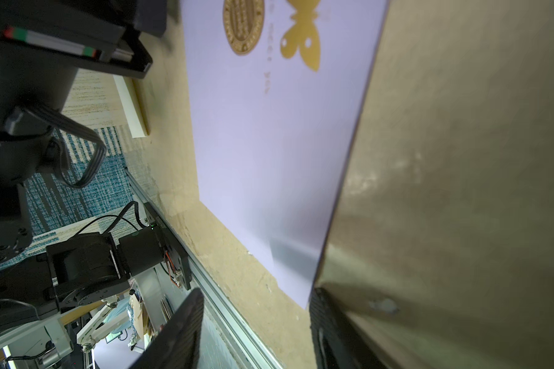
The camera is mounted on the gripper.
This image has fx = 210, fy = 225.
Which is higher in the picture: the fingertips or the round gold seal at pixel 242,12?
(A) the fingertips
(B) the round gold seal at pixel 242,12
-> (B)
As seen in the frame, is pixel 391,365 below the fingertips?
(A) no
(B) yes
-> (B)
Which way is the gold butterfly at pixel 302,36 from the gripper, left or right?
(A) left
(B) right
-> (B)
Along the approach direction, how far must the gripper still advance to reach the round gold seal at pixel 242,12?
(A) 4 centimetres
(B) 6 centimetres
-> (A)
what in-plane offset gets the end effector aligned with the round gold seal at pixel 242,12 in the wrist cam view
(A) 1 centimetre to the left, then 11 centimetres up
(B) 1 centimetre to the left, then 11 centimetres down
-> (A)
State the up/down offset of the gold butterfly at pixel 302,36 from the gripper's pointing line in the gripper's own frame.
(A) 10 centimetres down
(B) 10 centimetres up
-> (B)
